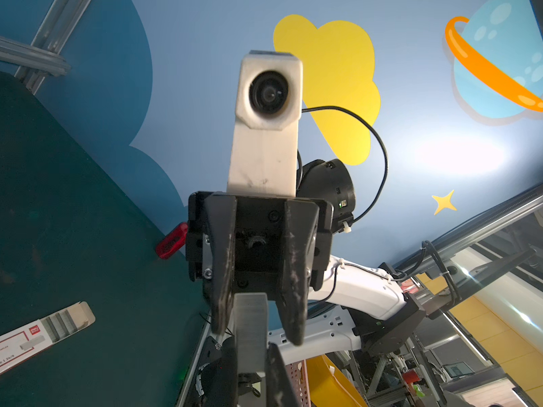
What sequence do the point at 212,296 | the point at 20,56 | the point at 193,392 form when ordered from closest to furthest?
the point at 212,296 → the point at 193,392 → the point at 20,56

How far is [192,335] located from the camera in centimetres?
49.6

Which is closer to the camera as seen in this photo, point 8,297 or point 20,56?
point 8,297

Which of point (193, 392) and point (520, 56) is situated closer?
point (193, 392)

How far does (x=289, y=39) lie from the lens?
1.815 ft

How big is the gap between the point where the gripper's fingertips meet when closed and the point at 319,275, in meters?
0.080

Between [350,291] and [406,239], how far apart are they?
0.469 m

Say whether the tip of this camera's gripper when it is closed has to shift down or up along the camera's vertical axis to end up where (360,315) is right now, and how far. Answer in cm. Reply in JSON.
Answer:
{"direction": "down", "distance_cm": 12.4}

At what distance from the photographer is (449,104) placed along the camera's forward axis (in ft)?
1.986

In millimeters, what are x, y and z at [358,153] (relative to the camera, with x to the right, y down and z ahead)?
(219, -115, 622)

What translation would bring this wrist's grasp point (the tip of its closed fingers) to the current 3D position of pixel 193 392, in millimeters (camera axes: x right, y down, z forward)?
(-144, 289, 318)

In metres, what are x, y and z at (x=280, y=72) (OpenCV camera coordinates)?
(0.004, -0.063, 0.125)

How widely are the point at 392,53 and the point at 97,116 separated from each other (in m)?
0.721

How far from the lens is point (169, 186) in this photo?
24.31 inches

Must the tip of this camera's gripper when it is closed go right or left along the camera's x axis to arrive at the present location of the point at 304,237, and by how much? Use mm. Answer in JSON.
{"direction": "right", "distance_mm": 27}

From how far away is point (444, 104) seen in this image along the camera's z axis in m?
0.605

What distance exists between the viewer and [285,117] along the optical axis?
132mm

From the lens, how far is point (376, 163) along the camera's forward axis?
2.068 ft

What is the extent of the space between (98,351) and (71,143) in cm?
46.7

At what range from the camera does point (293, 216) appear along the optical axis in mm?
133

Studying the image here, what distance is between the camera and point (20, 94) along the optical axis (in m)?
0.485

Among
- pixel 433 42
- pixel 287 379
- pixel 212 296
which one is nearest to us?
pixel 287 379

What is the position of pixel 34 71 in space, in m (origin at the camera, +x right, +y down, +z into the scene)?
(-0.548, -0.286, 0.499)

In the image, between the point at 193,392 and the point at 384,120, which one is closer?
the point at 193,392

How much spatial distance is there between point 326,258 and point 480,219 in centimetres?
74.0

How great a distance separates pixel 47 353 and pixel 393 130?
78.6cm

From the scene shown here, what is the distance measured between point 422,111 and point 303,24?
33.9 cm
